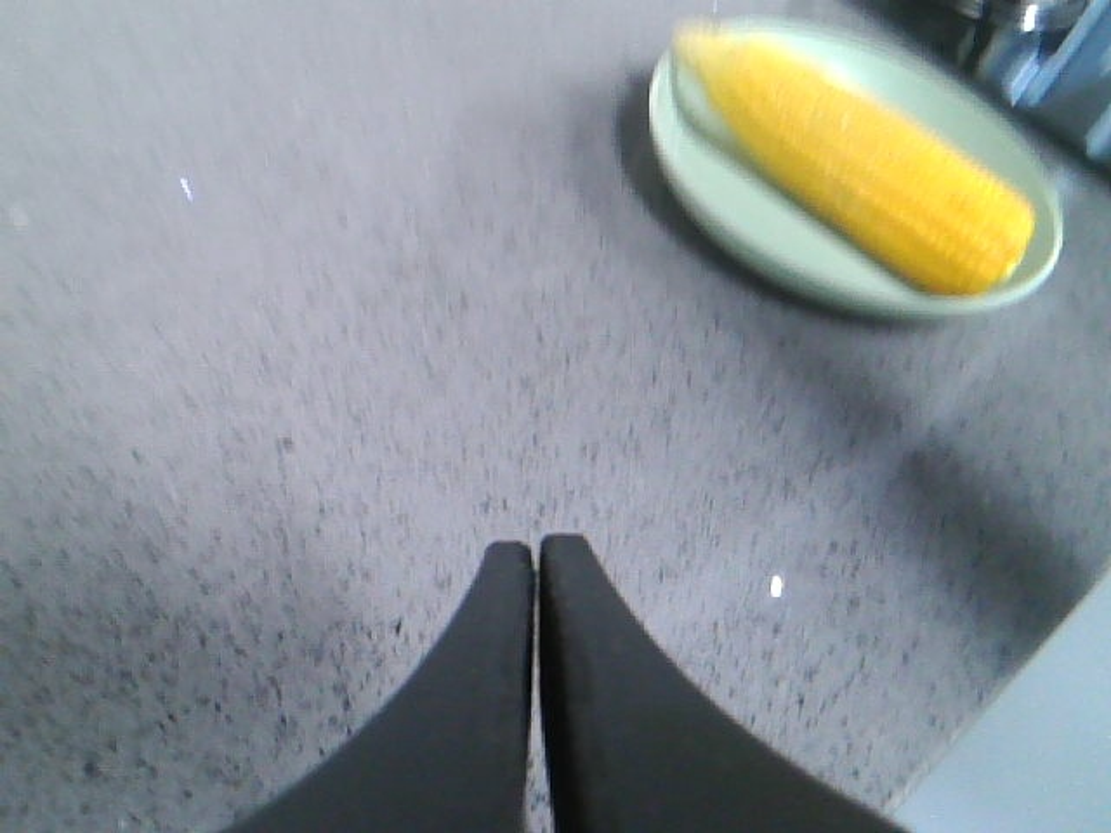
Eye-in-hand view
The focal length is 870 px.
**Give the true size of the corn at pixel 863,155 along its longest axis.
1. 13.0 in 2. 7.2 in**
2

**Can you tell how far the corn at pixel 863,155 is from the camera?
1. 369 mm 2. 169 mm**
1

